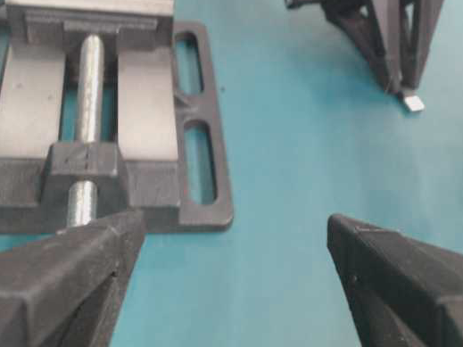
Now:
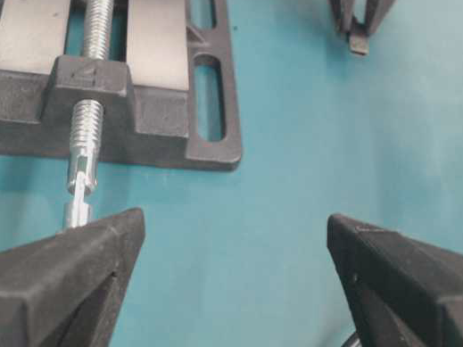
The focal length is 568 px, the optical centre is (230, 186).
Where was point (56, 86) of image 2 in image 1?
[51, 172]
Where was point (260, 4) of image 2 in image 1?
[245, 63]
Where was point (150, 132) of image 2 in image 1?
[143, 204]
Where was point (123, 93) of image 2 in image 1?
[114, 173]
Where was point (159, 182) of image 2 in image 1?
[155, 249]
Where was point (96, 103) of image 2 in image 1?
[90, 183]
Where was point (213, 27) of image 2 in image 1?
[201, 91]
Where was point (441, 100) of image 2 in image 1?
[426, 141]
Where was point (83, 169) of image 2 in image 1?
hidden
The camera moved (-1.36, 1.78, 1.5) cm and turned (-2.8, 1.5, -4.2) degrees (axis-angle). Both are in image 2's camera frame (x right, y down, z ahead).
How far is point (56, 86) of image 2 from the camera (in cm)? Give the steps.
Same point in image 1: (51, 172)
Lens distortion: small
Corrected for the turn = (51, 172) rotated by (2.8, -1.5, 4.2) degrees = (37, 130)
Shift in y = 130 - 86 = 44 px
Pixels from centre = 130 - 186 = -56 px
Depth = (focal length · move down - pixels from centre · move ahead) / shift = (568 · 1.78 - (-56) · 1.5) / 44 = (1011.04 - (-84)) / 44 = 1095.04 / 44 = 24.9 cm
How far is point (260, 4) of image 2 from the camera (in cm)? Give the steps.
Same point in image 1: (245, 63)
Lens distortion: small
Corrected for the turn = (245, 63) rotated by (2.8, -1.5, 4.2) degrees = (240, 35)
Shift in y = 35 - 4 = 31 px
Pixels from centre = 35 - 186 = -151 px
Depth = (focal length · move down - pixels from centre · move ahead) / shift = (568 · 1.78 - (-151) · 1.5) / 31 = (1011.04 - (-226.5)) / 31 = 1237.54 / 31 = 39.9 cm
